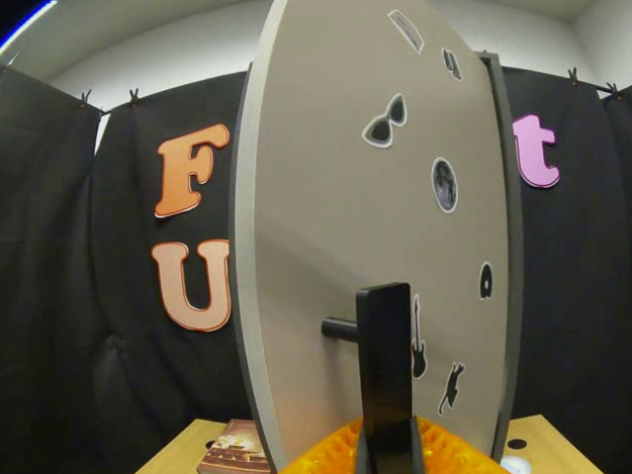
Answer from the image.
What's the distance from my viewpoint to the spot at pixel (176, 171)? ~40.6 inches
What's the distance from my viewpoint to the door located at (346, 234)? ~6.0 inches
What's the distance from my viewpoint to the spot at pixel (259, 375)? ~4.5 inches
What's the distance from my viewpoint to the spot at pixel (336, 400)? ~5.2 inches
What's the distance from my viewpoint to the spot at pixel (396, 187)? ~7.3 inches
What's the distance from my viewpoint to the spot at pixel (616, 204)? ~28.1 inches
